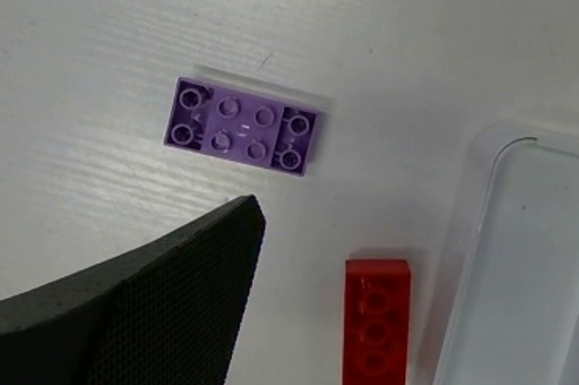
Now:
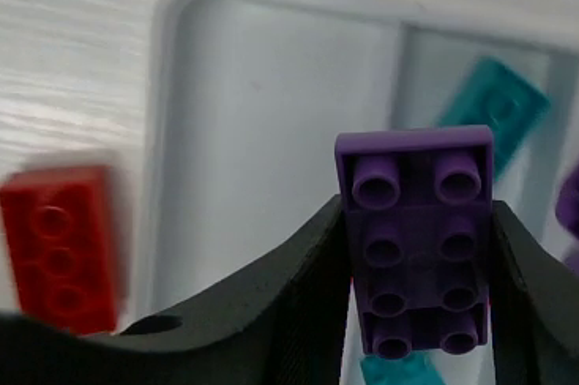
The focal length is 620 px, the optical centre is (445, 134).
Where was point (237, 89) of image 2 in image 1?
[510, 209]
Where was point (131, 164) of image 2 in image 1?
[423, 260]
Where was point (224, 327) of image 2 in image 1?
on the gripper
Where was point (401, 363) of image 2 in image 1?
out of view
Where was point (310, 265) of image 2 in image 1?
on the gripper
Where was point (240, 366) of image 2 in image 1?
on the gripper
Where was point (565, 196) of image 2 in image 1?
out of view
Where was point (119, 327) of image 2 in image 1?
out of view
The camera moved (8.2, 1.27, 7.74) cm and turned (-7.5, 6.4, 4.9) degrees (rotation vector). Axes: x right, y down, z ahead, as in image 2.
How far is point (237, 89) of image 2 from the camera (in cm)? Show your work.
Match in image 1: (510, 209)
Lens distortion: small
Without the rotation = (510, 209) rotated by (7.5, -6.4, -4.9) degrees = (443, 125)
Disparity in x = 443 - 237 = 206 px
Pixels from centre = 443 - 445 = -2 px
Depth = (focal length · move right - pixels from centre · move ahead) / disparity = (620 · 8.2 - (-2) · 7.74) / 206 = (5084 - (-15.48)) / 206 = 5099.48 / 206 = 24.8 cm
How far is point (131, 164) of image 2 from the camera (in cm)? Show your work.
Match in image 1: (423, 260)
Lens distortion: small
Without the rotation = (423, 260) rotated by (7.5, -6.4, -4.9) degrees = (361, 182)
Disparity in x = 361 - 131 = 230 px
Pixels from centre = 361 - 445 = -84 px
Depth = (focal length · move right - pixels from centre · move ahead) / disparity = (620 · 8.2 - (-84) · 7.74) / 230 = (5084 - (-650.16)) / 230 = 5734.16 / 230 = 24.9 cm
